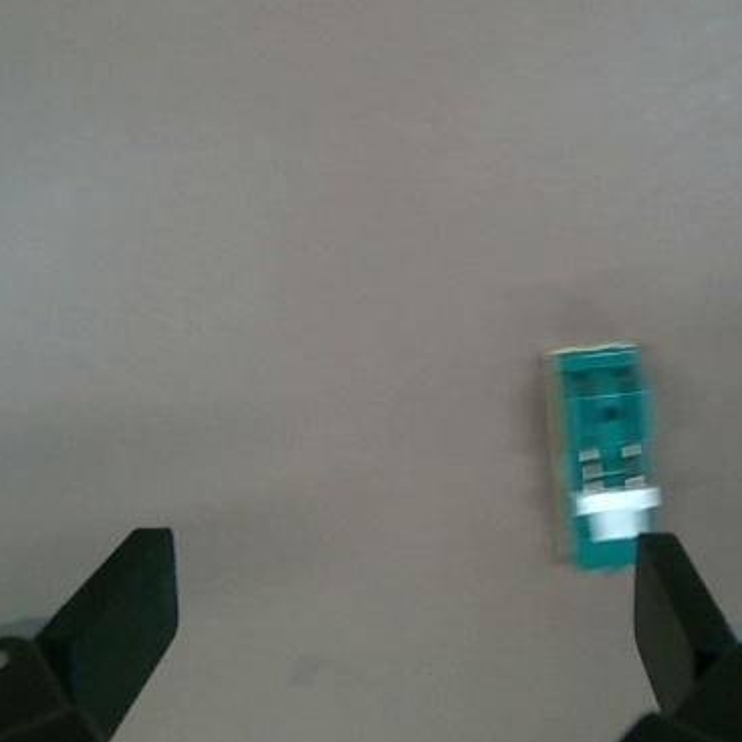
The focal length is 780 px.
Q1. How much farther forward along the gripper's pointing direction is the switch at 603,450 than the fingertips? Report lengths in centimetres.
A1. Approx. 23.6 cm

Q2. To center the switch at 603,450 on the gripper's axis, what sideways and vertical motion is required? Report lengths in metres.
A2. Right 0.087 m, down 0.046 m

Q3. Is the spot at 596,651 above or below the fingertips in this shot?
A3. Below

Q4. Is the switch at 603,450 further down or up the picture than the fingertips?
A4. Up

